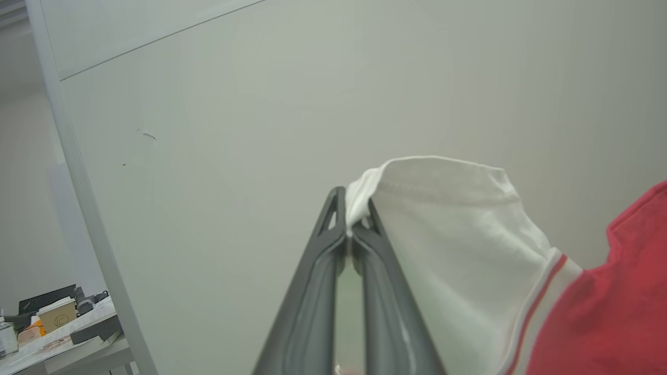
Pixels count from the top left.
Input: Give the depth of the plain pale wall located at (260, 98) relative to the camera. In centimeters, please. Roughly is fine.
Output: ~39 centimetres
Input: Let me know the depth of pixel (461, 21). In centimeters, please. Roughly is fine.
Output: ~36 centimetres
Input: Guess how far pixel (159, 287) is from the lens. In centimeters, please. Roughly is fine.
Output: ~43 centimetres
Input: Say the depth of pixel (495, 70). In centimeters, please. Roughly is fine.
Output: ~37 centimetres
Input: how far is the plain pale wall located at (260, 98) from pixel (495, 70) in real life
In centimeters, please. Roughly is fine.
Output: ~34 centimetres
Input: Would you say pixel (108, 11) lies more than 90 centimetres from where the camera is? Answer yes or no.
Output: No
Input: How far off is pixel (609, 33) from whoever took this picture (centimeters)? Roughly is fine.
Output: ~39 centimetres
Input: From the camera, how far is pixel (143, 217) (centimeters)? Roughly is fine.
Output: ~42 centimetres
